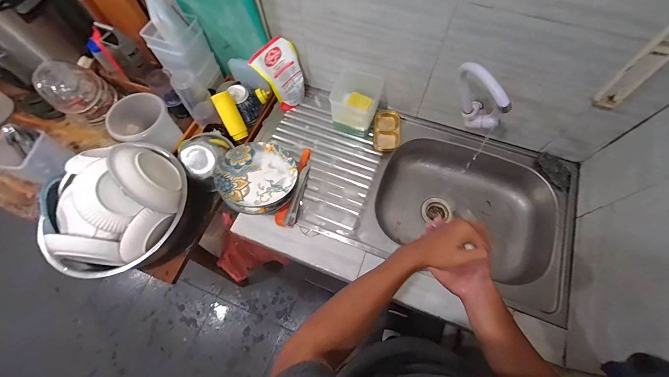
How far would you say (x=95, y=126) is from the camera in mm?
1090

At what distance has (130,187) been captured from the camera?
0.692 metres

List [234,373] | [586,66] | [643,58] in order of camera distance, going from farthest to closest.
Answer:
[234,373]
[586,66]
[643,58]

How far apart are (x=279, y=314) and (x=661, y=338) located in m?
1.330

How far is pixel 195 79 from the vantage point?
861 millimetres

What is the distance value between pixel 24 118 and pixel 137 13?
65.2cm

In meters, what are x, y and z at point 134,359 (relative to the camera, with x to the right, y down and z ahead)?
(-0.966, 0.826, 1.386)

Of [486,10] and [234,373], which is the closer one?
[486,10]

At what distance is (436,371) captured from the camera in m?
0.405

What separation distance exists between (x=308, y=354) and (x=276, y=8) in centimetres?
85.3

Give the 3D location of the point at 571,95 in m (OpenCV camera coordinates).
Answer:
(0.592, -0.233, 0.716)

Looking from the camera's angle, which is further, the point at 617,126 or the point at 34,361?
the point at 34,361

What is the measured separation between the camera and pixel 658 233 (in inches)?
22.73

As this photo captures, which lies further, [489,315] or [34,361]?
[34,361]

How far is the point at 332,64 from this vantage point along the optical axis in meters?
0.908

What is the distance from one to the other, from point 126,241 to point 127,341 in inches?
43.06

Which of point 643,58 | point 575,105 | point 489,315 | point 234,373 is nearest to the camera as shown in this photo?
point 489,315

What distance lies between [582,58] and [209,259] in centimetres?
132.8

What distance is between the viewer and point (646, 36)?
0.547 meters

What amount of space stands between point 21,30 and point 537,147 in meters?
1.754

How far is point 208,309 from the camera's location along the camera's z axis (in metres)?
1.484

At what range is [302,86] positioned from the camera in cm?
97.8

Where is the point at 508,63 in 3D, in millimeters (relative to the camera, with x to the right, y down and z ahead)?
(436, -313, 719)
